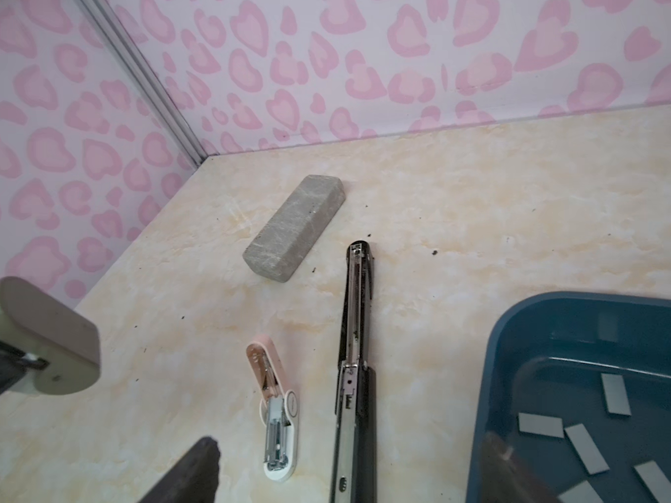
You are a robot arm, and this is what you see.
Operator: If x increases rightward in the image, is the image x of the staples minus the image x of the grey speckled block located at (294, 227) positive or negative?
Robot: positive
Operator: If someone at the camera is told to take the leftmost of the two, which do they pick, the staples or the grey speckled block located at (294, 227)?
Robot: the grey speckled block
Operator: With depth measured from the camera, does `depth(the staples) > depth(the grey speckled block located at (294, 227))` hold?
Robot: no
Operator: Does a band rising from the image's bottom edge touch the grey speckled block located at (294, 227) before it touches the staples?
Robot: no
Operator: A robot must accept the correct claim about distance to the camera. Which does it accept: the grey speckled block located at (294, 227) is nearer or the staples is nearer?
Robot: the staples is nearer
